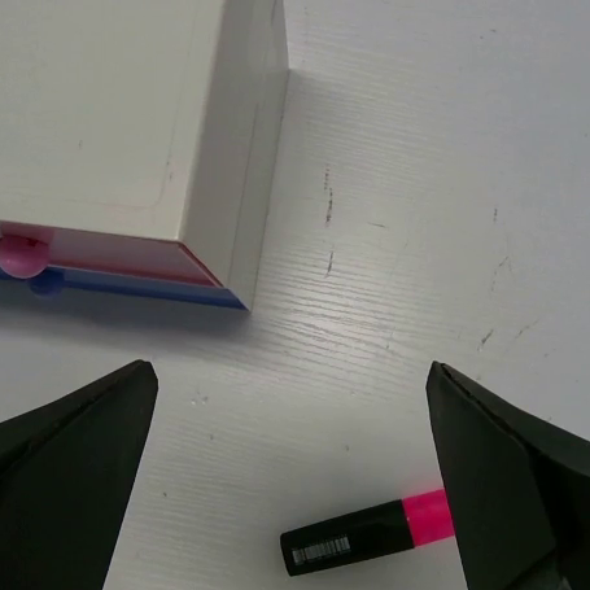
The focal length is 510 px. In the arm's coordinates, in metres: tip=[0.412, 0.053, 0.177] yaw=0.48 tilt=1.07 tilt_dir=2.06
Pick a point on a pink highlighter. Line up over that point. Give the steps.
Pink highlighter: at (371, 532)
Spot straight below the gripper: (308, 395)
Error right in the image ~ 0.036 m
Error up in the image ~ -0.076 m
Image right, in the arm's axes = (cos(yaw), sin(yaw)) = (cos(0.48), sin(0.48)) = (0.887, 0.462)
Image up, in the arm's axes = (-sin(yaw), cos(yaw)) = (-0.462, 0.887)
Move = error right * image right + error up * image up = 0.036 * (0.887, 0.462) + (-0.076) * (-0.462, 0.887) = (0.067, -0.051) m
Target = tip + move = (0.412, 0.053) + (0.067, -0.051) = (0.479, 0.002) m
Distance to move = sqrt(0.067**2 + (-0.051)**2) = 0.084 m
Lined up to begin with (within 0.02 m)? 0.084 >= 0.02, so no
